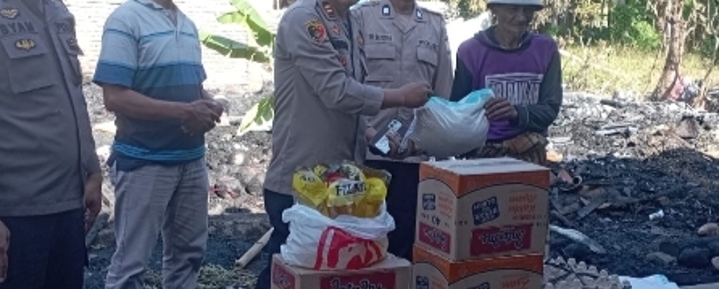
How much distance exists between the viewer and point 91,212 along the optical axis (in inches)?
139

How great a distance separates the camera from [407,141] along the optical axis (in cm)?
412

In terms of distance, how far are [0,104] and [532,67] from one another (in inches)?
100

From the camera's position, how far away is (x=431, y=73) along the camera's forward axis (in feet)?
15.1

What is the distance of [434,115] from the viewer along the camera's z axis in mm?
3909

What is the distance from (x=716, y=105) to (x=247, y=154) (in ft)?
30.8

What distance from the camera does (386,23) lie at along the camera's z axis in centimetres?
453

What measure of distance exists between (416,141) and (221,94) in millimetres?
11822

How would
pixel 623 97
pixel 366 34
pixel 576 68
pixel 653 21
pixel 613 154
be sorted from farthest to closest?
pixel 653 21 > pixel 576 68 > pixel 623 97 > pixel 613 154 > pixel 366 34

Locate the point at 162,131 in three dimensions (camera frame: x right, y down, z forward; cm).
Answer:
(-82, -5, 408)

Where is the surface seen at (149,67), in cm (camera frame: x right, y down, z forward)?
(-86, -32, 404)

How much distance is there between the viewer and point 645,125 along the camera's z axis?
13.3 meters

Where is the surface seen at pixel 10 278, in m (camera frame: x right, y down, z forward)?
(-1.08, 0.42, 3.08)

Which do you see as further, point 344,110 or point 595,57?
point 595,57

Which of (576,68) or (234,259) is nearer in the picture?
(234,259)

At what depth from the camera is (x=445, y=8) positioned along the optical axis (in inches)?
863

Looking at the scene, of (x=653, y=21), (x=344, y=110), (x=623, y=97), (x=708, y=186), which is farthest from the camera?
(x=653, y=21)

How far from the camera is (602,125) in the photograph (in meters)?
13.4

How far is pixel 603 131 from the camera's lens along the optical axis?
12838 mm

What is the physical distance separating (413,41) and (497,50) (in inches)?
17.5

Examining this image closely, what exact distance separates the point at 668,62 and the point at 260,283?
1462 centimetres

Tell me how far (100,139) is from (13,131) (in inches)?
332

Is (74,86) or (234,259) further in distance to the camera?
(234,259)
